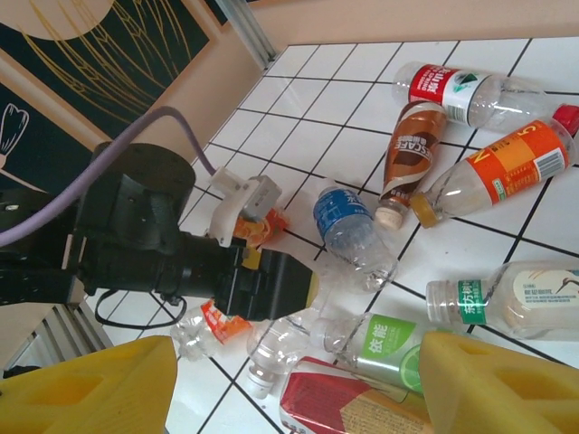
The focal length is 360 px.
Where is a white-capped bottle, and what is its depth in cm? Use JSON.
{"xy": [527, 300], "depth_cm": 27.9}
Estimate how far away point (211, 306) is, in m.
0.426
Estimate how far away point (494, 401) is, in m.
0.061
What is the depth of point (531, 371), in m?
0.069
